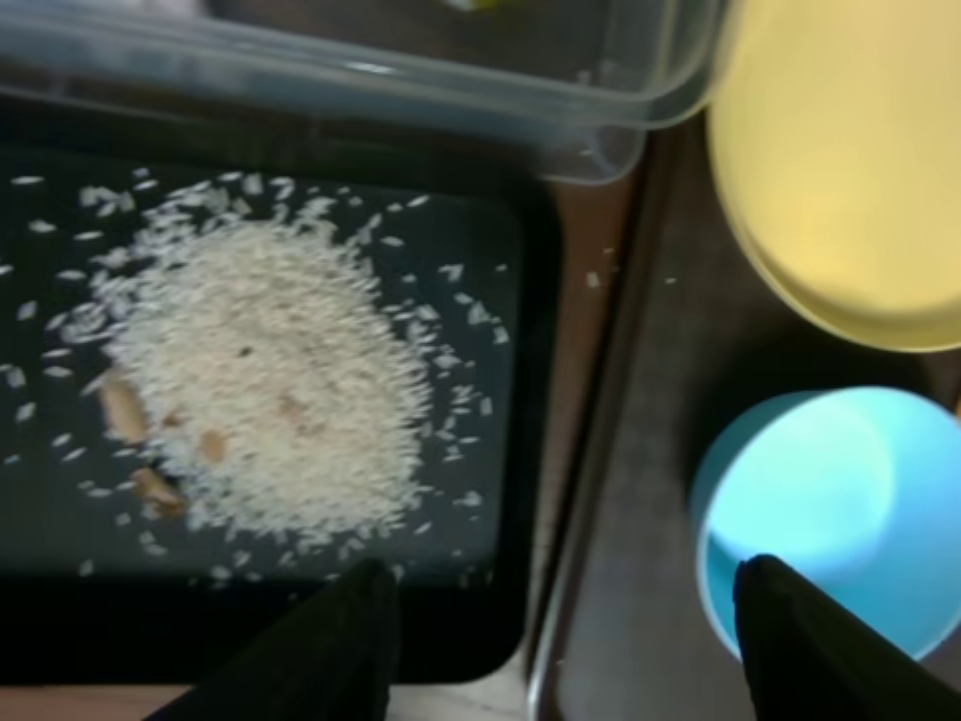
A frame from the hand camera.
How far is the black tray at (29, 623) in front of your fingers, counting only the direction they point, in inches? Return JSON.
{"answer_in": 4.1}
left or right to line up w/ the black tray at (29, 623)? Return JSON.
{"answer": "left"}
